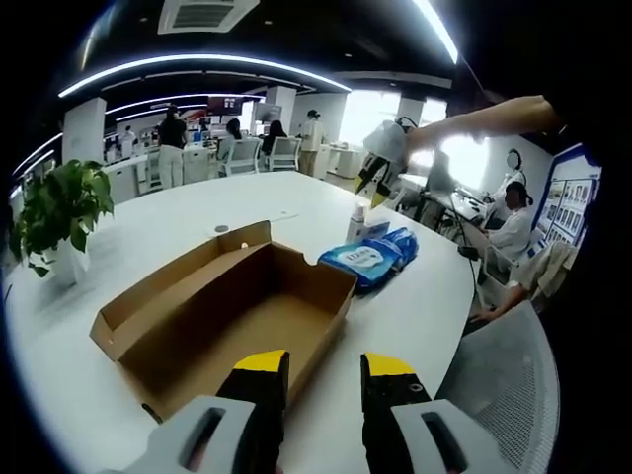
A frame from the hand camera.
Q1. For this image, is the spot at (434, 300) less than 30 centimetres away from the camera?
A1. nope

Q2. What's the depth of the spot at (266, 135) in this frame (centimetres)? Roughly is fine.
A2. 286

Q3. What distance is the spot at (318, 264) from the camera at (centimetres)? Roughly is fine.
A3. 31

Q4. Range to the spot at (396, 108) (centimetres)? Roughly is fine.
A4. 349

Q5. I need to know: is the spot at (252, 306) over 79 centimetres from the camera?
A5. nope

